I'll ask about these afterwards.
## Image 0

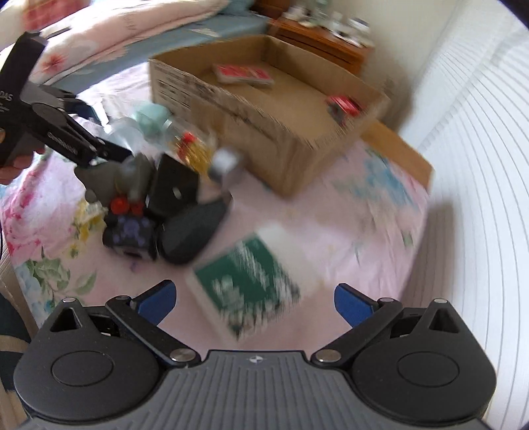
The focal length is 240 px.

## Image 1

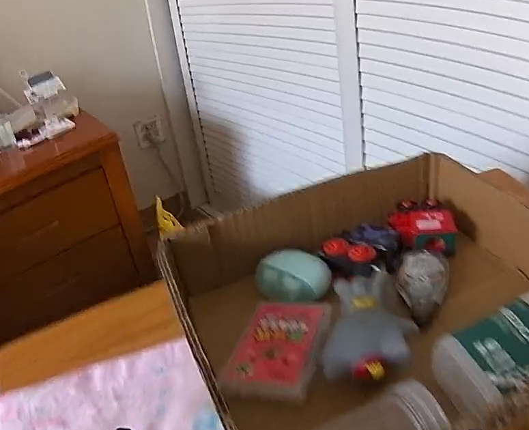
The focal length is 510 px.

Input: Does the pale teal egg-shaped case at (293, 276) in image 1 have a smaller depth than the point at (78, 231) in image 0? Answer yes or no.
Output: No.
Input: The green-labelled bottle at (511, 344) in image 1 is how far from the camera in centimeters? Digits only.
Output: 22.0
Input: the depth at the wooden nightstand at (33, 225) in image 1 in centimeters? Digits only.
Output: 93.8
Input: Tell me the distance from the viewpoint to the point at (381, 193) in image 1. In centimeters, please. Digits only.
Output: 38.2
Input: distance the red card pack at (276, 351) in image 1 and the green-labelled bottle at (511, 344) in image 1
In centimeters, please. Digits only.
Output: 13.0
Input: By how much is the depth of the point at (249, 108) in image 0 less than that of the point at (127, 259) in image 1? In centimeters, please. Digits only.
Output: 91.2
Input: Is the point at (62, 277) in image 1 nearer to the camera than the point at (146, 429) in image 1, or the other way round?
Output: point at (146, 429) in image 1
